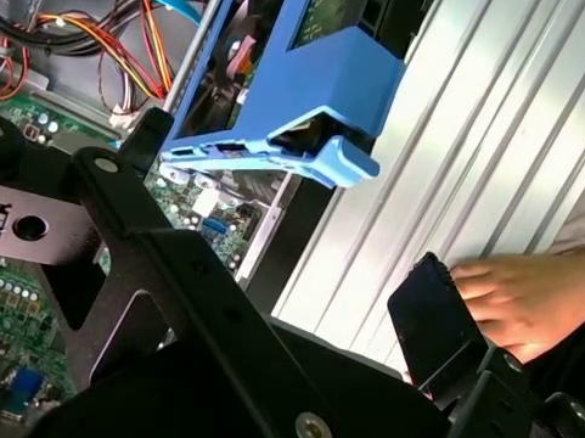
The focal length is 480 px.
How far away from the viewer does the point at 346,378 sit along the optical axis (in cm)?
8.6

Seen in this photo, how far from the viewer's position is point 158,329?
9.0cm

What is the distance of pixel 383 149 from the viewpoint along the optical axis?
442 mm

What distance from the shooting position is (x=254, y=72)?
7.97 inches

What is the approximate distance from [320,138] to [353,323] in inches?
13.65

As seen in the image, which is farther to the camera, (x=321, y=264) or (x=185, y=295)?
(x=321, y=264)

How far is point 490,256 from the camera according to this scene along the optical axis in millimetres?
475

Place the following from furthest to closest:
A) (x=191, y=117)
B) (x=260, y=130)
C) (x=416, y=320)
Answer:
(x=191, y=117)
(x=260, y=130)
(x=416, y=320)

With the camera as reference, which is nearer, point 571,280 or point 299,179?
point 299,179

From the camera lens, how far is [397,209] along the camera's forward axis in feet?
1.492

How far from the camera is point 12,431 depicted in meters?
0.059

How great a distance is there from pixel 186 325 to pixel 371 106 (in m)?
0.098

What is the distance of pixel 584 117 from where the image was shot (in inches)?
18.20

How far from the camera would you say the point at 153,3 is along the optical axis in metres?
0.322

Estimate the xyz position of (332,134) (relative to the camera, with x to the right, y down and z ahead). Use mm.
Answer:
(12, -26, 149)

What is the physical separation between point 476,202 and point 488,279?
2.88 inches

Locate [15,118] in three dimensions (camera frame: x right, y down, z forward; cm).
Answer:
(-22.3, -8.1, 37.7)

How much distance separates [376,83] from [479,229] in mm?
360

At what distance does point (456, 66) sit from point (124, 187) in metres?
0.406

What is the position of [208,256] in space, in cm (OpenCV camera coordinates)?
(-1.5, 0.7, 8.6)

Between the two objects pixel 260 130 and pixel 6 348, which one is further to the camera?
pixel 6 348

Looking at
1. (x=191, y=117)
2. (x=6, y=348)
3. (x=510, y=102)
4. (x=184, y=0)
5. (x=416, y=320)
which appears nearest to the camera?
(x=416, y=320)

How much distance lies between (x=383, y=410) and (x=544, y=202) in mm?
454
